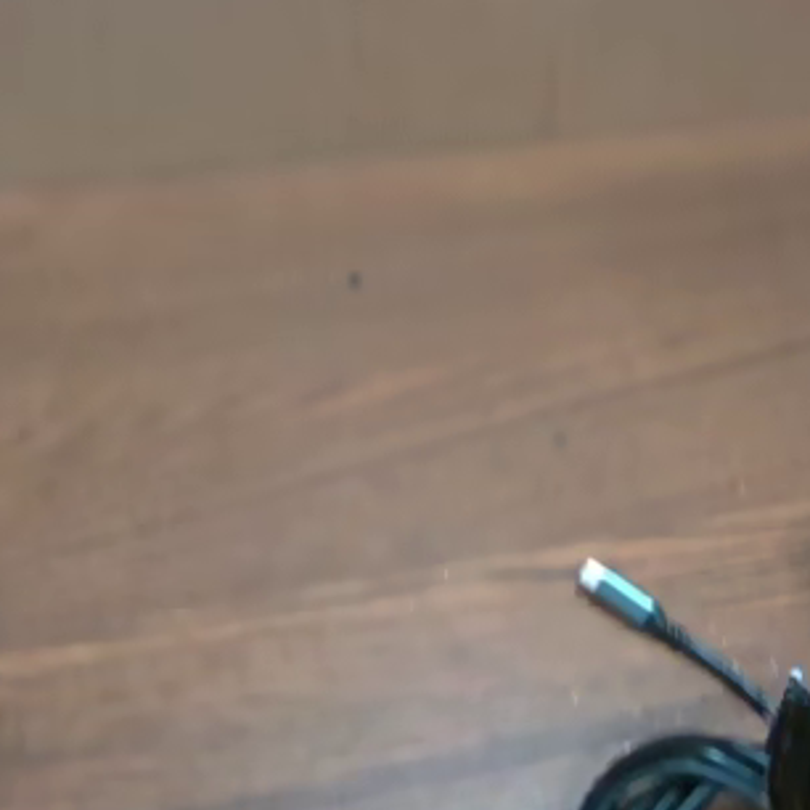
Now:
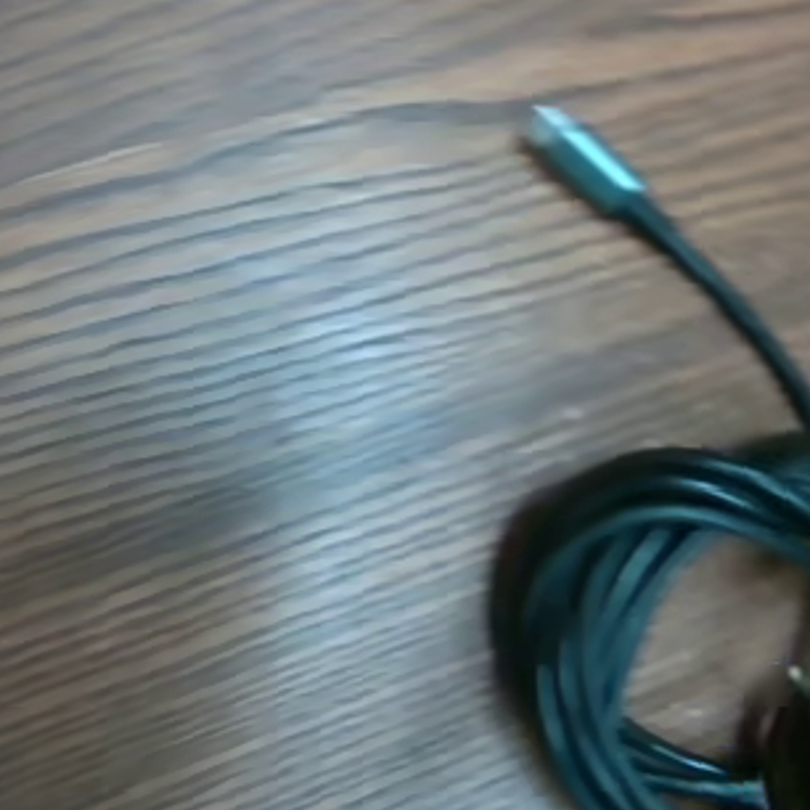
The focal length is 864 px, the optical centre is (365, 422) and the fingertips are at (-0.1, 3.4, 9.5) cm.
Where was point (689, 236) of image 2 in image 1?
[700, 640]
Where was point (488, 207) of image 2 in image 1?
[558, 624]
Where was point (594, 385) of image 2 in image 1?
[639, 732]
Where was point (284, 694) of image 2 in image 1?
out of view
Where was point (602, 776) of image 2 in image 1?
out of view
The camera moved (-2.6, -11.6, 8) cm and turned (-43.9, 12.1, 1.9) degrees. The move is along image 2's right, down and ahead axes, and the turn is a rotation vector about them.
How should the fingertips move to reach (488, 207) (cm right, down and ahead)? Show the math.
In image 1: (558, 624)
Lens distortion: small
Without the rotation = (558, 624) rotated by (43.9, -12.1, -1.9) degrees = (371, -95)
Shift in y = -95 − 207 = -302 px
Pixels from centre = -95 − 422 = -517 px
Depth = (focal length × move down − pixels from centre × move ahead) / shift = (864 × (-11.6) − (-517) × 8) / (-302) = (-10022.4 − (-4136)) / (-302) = -5886.4 / (-302) = 19.5 cm
Right of the camera = (x − centre x) × depth / focal length = (488 − 365) × 19.5 / 864 = 2.8 cm
Down from the camera = (y − centre y) × depth / focal length = (207 − 422) × 19.5 / 864 = -4.9 cm
Offset = (right, down, depth) − fingertips = (2.8, -4.9, 19.5) − (-0.1, 3.4, 9.5) = (2.9, -8.3, 10.0) cm
Would closing now pinch that exact spot? no
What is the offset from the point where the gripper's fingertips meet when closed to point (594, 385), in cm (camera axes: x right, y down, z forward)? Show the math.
In image 1: (639, 732)
Lens distortion: small
Without the rotation = (639, 732) rotated by (43.9, -12.1, -1.9) degrees = (444, 27)
Shift in y = 27 − 385 = -358 px
Pixels from centre = 27 − 422 = -395 px
Depth = (focal length × move down − pixels from centre × move ahead) / shift = (864 × (-11.6) − (-395) × 8) / (-358) = (-10022.4 − (-3160)) / (-358) = -6862.4 / (-358) = 19.2 cm
Right of the camera = (x − centre x) × depth / focal length = (594 − 365) × 19.2 / 864 = 5.1 cm
Down from the camera = (y − centre y) × depth / focal length = (385 − 422) × 19.2 / 864 = -0.8 cm
Offset = (right, down, depth) − fingertips = (5.1, -0.8, 19.2) − (-0.1, 3.4, 9.5) = (5.2, -4.2, 9.7) cm
Would closing now pinch that exact spot? no
